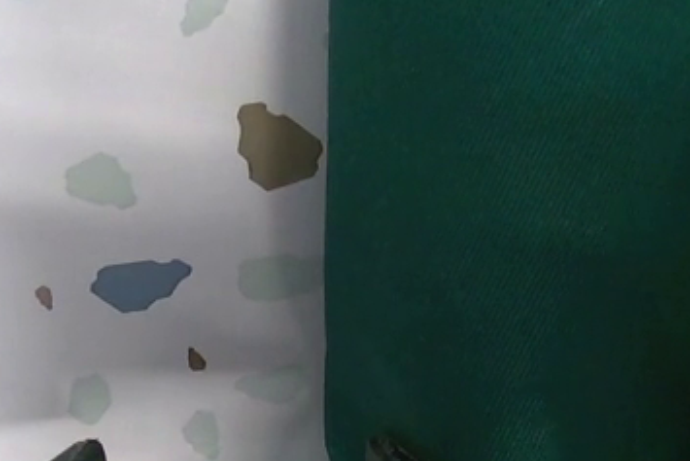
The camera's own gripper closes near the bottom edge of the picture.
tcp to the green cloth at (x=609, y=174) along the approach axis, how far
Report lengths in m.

roughly 0.017 meters

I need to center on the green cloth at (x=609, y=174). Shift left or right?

right

